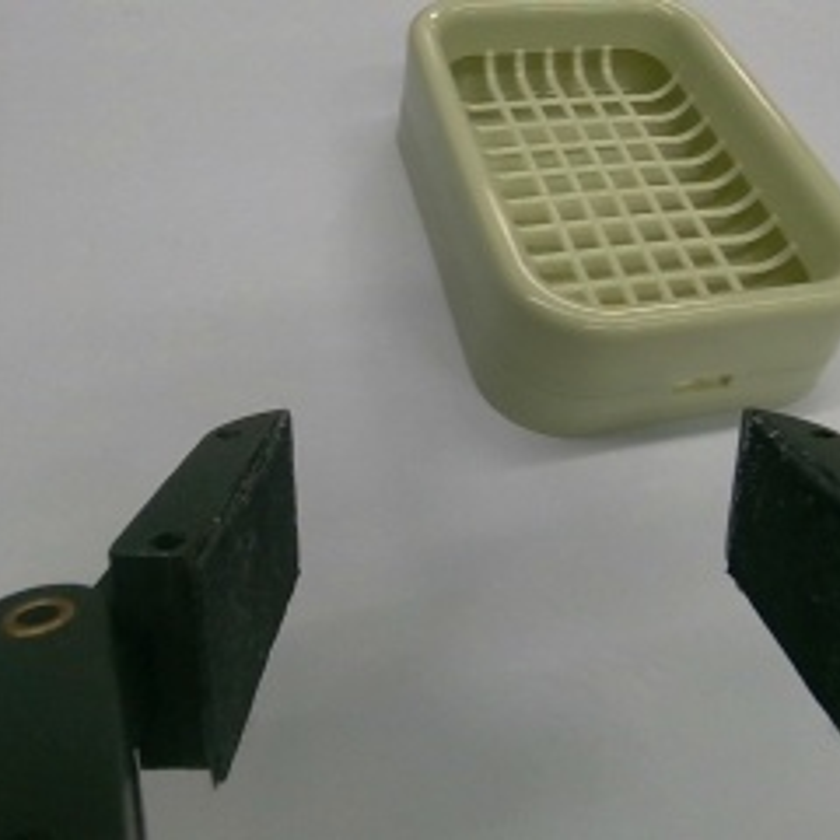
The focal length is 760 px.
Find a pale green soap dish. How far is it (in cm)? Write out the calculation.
Position in the image: (659, 253)
Opposite edges: (428, 231), (819, 170)
Apparent size = √((819 - 428)² + (231 - 170)²) = 396 px
Physical size ≈ 9.1 cm
Depth = focal length · physical size / apparent size = 760 · 9.1 / 396 = 17.5 cm
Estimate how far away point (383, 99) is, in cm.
22.8
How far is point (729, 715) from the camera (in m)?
0.13
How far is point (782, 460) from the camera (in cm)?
9.1
